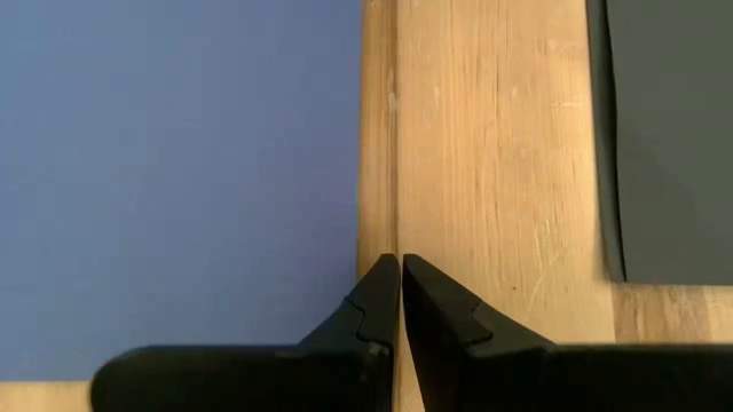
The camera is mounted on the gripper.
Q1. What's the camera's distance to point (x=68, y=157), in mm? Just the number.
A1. 118

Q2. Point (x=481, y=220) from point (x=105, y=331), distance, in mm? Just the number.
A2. 124

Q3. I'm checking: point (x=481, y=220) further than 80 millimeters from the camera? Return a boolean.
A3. True

